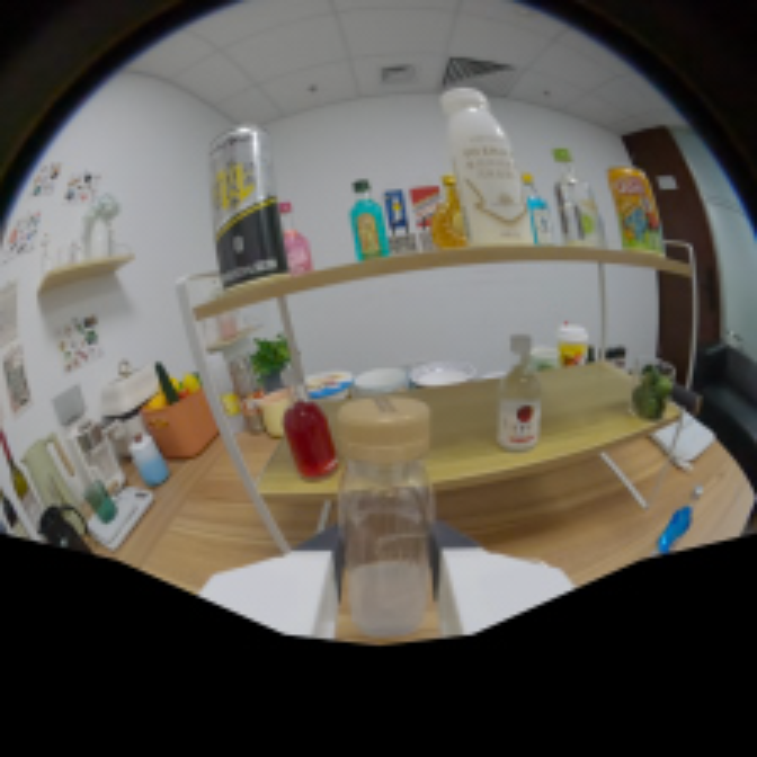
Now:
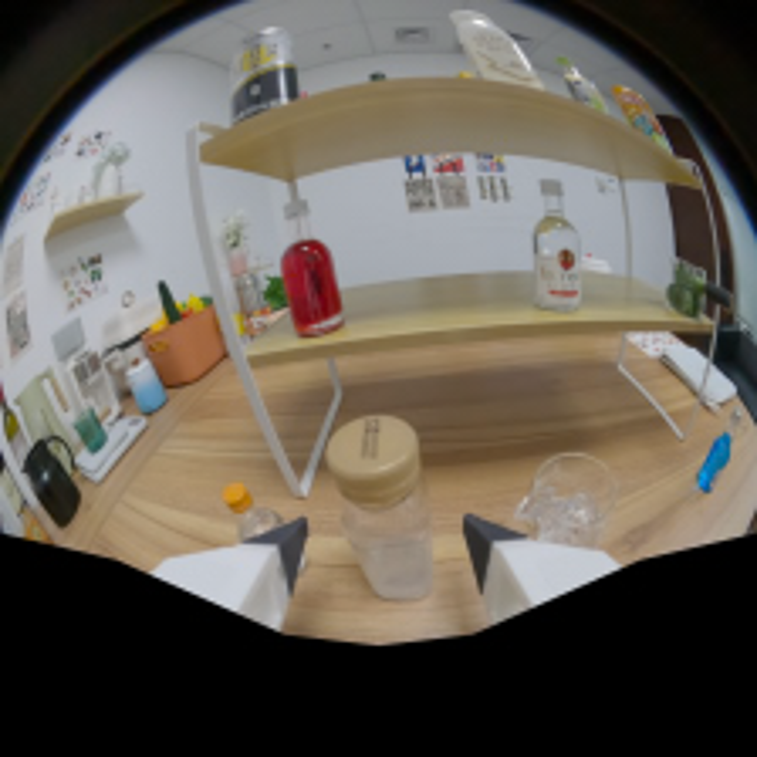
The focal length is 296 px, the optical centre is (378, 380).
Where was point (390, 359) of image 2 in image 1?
hidden
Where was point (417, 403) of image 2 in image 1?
hidden
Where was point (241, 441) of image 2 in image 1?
[247, 527]
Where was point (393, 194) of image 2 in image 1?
hidden
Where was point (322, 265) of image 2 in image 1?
[318, 425]
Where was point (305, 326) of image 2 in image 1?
[307, 472]
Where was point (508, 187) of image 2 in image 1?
hidden
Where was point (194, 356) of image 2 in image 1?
[192, 434]
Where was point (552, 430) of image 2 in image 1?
[519, 518]
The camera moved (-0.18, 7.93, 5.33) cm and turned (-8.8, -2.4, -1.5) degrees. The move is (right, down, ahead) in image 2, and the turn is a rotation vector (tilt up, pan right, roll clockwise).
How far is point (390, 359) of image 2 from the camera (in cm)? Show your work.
In image 1: hidden, so can't triangulate
Depth by eye ~ 53.5 cm
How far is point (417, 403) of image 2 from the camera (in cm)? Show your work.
In image 1: hidden, so can't triangulate
Depth by eye ~ 39.8 cm
